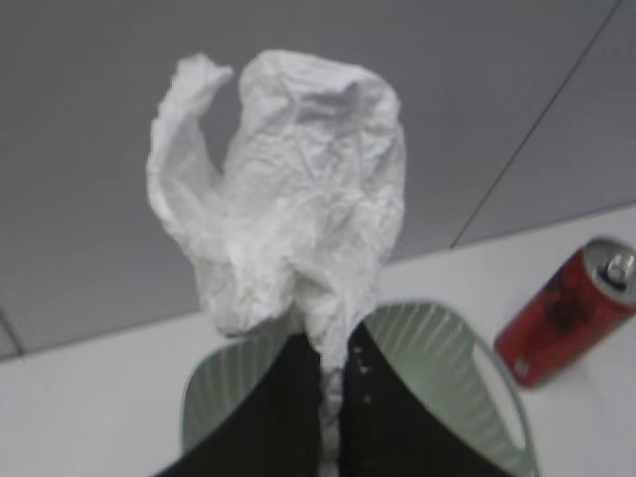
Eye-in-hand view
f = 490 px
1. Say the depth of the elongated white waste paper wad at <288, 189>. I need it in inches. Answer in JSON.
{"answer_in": 4.1}
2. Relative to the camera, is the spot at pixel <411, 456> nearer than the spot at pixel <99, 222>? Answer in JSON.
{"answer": true}
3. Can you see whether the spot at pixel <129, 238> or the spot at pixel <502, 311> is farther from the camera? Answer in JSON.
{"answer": "spot at pixel <502, 311>"}
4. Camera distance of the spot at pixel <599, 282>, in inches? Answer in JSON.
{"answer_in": 14.9}
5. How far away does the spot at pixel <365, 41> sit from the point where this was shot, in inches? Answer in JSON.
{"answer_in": 12.1}
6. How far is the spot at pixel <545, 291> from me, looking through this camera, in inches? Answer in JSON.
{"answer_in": 16.7}
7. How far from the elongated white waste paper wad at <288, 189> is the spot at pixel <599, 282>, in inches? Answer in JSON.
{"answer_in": 14.0}
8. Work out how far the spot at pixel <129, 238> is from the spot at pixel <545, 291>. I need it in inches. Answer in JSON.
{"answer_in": 13.4}
